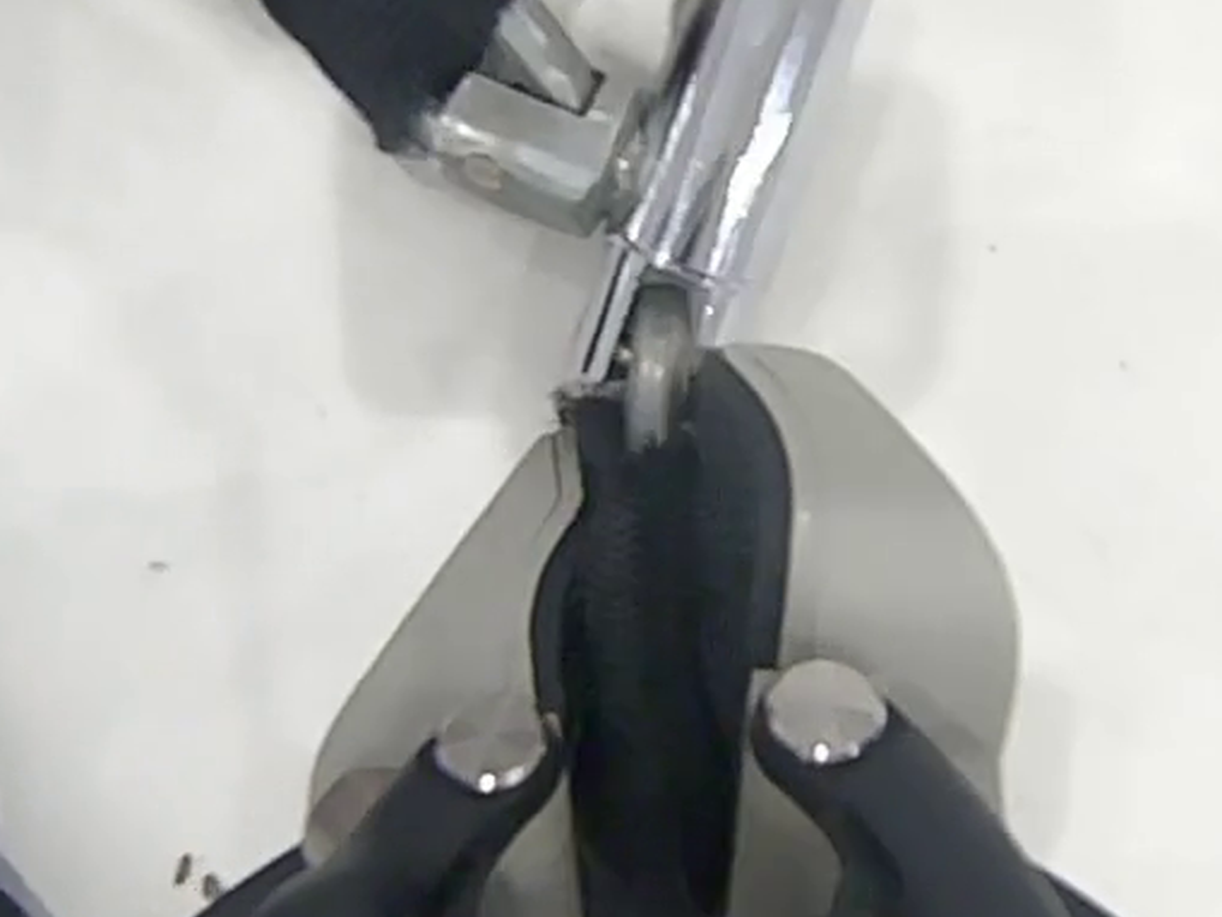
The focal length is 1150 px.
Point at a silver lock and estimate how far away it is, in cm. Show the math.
Location: (685, 166)
Edge pixels: (505, 12), (783, 217)
Size in the image = √((783 − 505)² + (217 − 12)²) = 345 px
Real size ≈ 3.3 cm
Depth = focal length × real size / size in the image = 1150 × 3.3 / 345 = 11.0 cm
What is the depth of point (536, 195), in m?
0.118
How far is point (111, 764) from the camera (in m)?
0.142
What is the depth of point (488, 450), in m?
0.134
